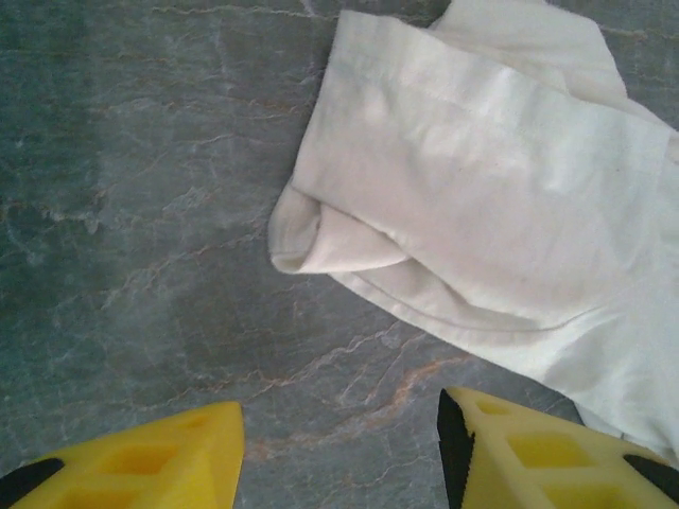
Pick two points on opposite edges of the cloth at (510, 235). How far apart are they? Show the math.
Physical size: about 16.4 cm
Opposite edges: (460, 347), (600, 34)
Apparent size = sqrt((600 - 460)^2 + (347 - 34)^2) = 343 px
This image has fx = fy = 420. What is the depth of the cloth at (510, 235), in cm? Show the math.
Distance = focal length * physical size / apparent size = 420 * 16.4 / 343 = 20.1 cm
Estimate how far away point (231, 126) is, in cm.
18.6
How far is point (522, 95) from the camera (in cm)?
17.9
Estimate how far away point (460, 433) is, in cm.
7.7
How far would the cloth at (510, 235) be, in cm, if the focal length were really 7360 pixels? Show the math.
Distance = focal length * physical size / apparent size = 7360 * 16.4 / 343 = 351.9 cm
